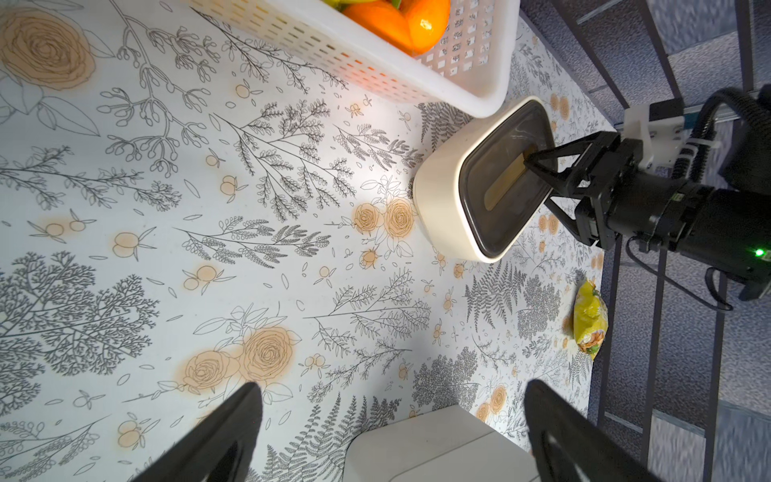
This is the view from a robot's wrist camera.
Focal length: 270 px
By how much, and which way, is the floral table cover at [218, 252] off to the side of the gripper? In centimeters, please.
left by 13 cm

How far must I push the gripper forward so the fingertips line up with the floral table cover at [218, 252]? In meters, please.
approximately 0.11 m

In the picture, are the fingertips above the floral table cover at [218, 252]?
no

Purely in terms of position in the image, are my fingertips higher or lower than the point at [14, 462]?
higher

